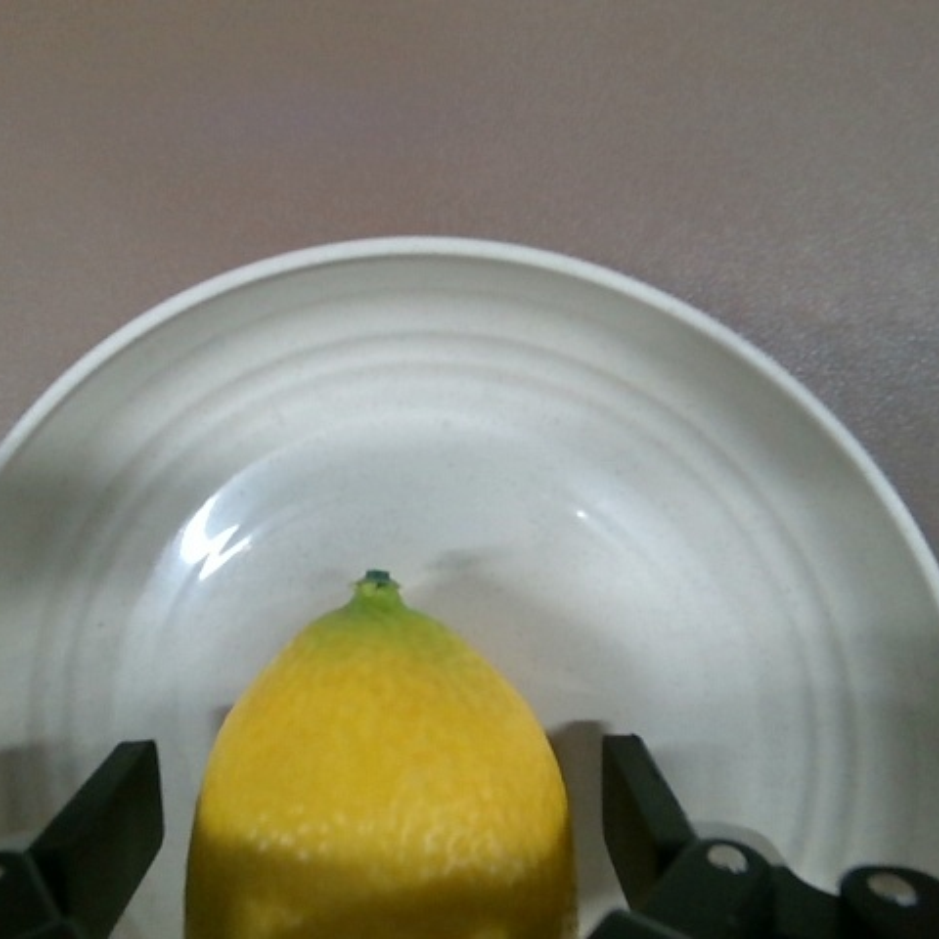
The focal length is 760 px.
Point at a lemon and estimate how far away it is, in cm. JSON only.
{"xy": [382, 801], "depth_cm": 10.7}
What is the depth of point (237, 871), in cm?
10.8
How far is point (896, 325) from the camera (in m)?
0.147
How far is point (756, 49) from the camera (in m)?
0.147
